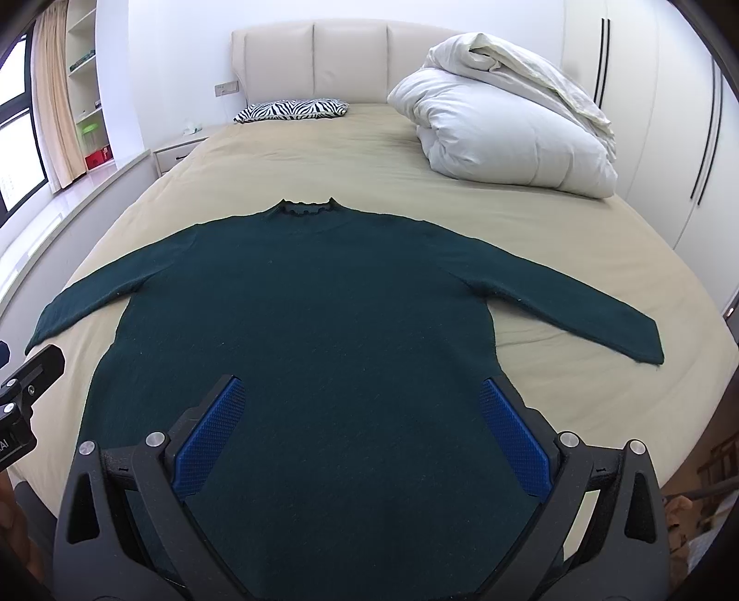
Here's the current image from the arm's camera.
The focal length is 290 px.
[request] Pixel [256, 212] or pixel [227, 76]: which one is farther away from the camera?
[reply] pixel [227, 76]
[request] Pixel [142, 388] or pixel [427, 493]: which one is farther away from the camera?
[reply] pixel [142, 388]
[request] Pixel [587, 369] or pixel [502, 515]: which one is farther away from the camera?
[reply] pixel [587, 369]
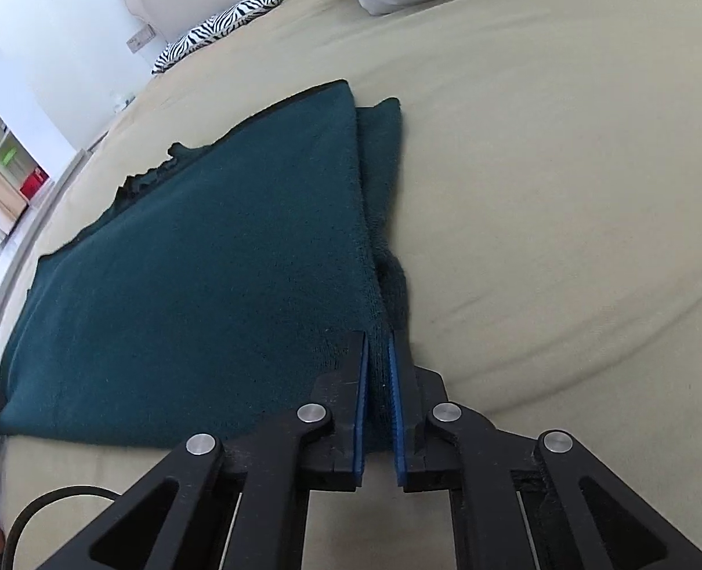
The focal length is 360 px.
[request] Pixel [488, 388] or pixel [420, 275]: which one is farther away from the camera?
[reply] pixel [420, 275]
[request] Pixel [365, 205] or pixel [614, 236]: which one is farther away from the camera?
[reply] pixel [365, 205]
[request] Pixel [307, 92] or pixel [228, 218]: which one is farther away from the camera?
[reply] pixel [307, 92]
